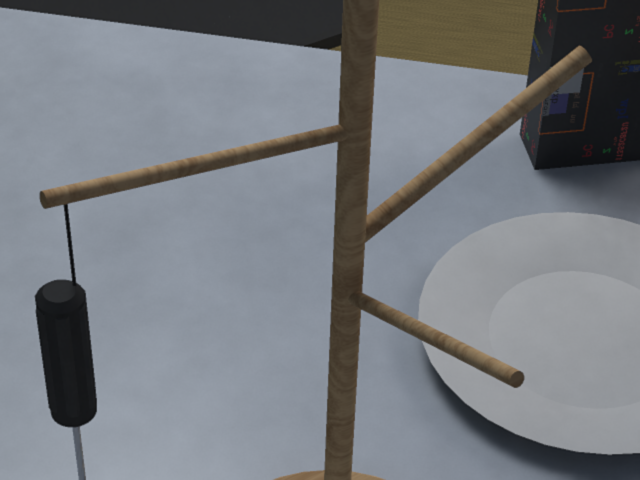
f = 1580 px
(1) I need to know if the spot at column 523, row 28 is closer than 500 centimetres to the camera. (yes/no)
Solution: Yes
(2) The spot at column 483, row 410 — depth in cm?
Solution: Roughly 90.1 centimetres from the viewpoint.
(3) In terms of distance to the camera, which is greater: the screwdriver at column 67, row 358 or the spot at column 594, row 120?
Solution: The farther one is the spot at column 594, row 120.
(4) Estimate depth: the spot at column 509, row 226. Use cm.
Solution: Its depth is about 102.0 centimetres.
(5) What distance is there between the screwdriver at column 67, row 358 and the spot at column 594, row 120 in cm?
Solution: Best guess: 56.5 centimetres.
